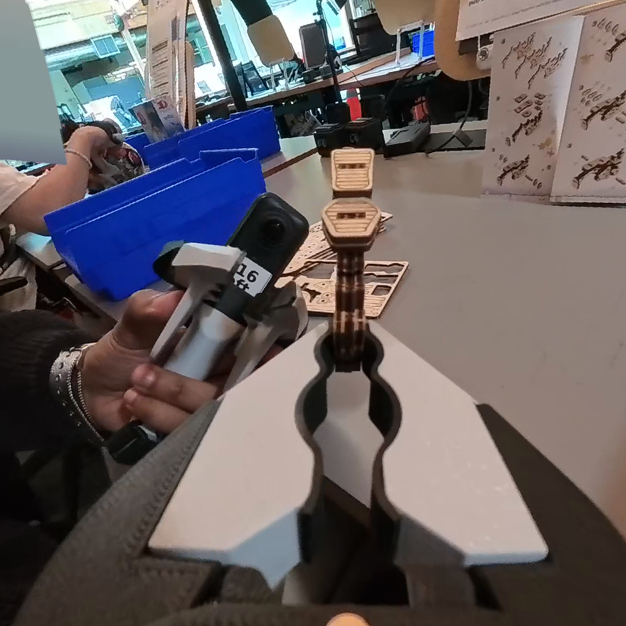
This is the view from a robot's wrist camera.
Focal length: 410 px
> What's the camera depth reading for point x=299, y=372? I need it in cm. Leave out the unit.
10.4
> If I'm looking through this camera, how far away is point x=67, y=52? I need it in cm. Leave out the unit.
558.7
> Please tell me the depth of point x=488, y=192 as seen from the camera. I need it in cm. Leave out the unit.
49.9
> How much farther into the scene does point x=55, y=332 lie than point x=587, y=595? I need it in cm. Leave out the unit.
26.6
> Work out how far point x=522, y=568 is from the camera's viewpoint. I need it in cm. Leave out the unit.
5.5
